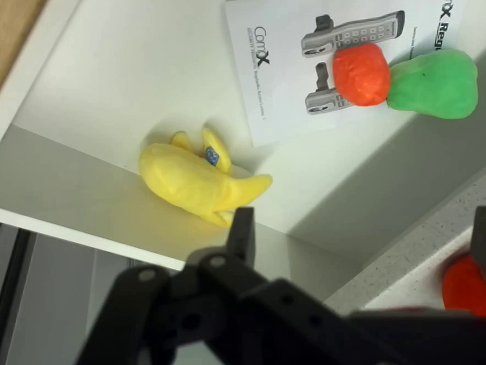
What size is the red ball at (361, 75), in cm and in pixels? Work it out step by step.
Real size ~ 5.3 cm
Opposite edges: (356, 46), (368, 106)
Size in pixels = sqrt((368 - 356)**2 + (106 - 46)**2) = 61 px
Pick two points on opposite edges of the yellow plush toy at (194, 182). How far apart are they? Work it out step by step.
Real size ~ 7.1 cm
Opposite edges: (176, 206), (223, 146)
Size in pixels = sqrt((223 - 176)**2 + (206 - 146)**2) = 76 px
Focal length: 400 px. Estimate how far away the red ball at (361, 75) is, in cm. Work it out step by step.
Distance = focal length * real size / size in pixels = 400 * 5.3 / 61 = 34.8 cm
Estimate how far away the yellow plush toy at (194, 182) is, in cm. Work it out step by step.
Distance = focal length * real size / size in pixels = 400 * 7.1 / 76 = 37.4 cm
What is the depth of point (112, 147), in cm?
38.0
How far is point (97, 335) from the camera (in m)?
0.087
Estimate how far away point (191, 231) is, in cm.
39.0
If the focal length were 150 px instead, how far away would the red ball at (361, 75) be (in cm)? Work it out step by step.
Distance = focal length * real size / size in pixels = 150 * 5.3 / 61 = 13.0 cm
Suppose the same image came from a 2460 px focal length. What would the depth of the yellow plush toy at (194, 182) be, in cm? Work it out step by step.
Distance = focal length * real size / size in pixels = 2460 * 7.1 / 76 = 229.8 cm
